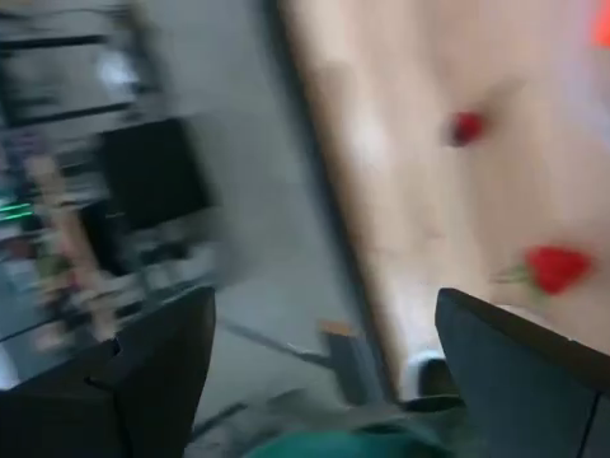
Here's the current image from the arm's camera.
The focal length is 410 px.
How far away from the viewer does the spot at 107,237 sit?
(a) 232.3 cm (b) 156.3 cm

a

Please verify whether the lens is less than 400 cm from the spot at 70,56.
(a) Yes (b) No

a

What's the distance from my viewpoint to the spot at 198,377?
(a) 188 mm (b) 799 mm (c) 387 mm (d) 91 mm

d

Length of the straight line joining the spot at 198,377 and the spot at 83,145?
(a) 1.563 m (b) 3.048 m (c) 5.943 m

b

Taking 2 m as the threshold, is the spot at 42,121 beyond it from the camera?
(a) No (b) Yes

b

